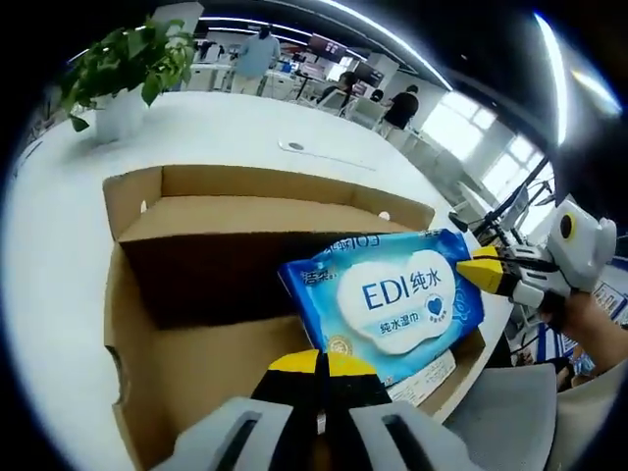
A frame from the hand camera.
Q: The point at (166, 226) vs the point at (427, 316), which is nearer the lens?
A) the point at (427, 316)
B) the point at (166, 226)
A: B
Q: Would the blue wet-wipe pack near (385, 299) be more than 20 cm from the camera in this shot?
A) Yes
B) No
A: B
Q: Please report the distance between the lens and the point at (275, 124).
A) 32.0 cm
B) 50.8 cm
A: B
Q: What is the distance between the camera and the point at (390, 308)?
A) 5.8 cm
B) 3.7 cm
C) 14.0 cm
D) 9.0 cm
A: C
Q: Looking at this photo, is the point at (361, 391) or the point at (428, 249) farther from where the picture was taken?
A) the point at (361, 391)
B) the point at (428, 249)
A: B
